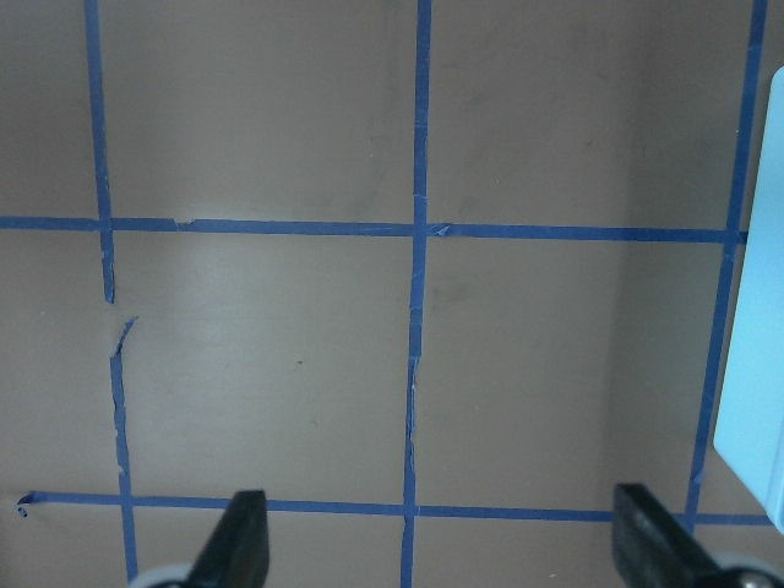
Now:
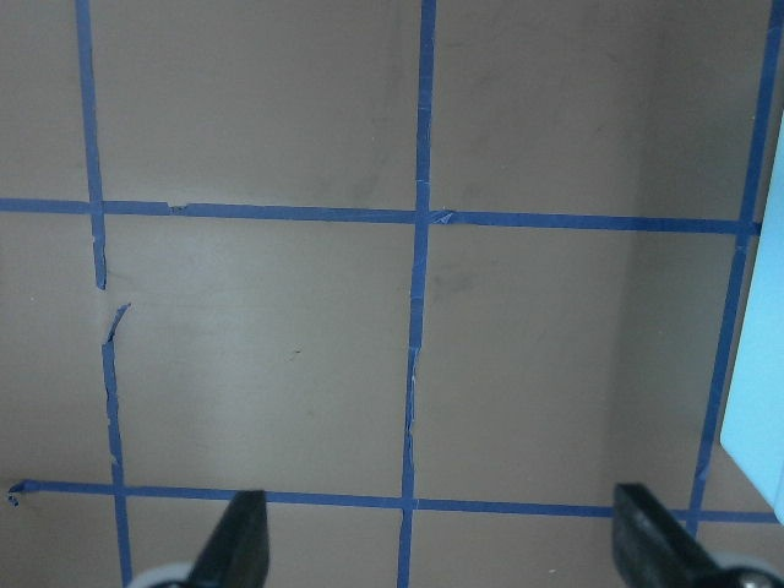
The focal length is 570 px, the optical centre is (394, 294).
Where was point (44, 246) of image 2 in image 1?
[54, 262]
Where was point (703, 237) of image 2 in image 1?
[692, 246]
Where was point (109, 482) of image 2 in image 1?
[116, 492]
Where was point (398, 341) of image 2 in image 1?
[398, 350]
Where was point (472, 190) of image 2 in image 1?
[468, 204]
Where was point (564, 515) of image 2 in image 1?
[562, 519]
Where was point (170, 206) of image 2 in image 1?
[177, 222]
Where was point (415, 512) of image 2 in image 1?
[417, 519]
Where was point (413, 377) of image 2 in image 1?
[413, 386]
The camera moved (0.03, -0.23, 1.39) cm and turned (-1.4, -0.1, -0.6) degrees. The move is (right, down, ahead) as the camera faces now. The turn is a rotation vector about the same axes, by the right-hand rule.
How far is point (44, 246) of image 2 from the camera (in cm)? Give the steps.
In image 1: (54, 262)
Lens distortion: small
Without the rotation = (54, 262) rotated by (1.4, 0.1, 0.6) degrees = (55, 244)
Parallax in x = 55 - 44 = 11 px
Pixels from centre = 55 - 394 = -339 px
Depth = (focal length * move right - pixels from centre * move ahead) / parallax = (570 * 0.03 - (-339) * 1.39) / 11 = (17.1 - (-471.21)) / 11 = 488.31 / 11 = 44.4 cm
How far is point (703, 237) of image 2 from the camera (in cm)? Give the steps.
In image 1: (692, 246)
Lens distortion: small
Without the rotation = (692, 246) rotated by (1.4, 0.1, 0.6) degrees = (695, 235)
Parallax in x = 695 - 703 = -8 px, too small to triangulate
Depth ≈ 42.1 cm
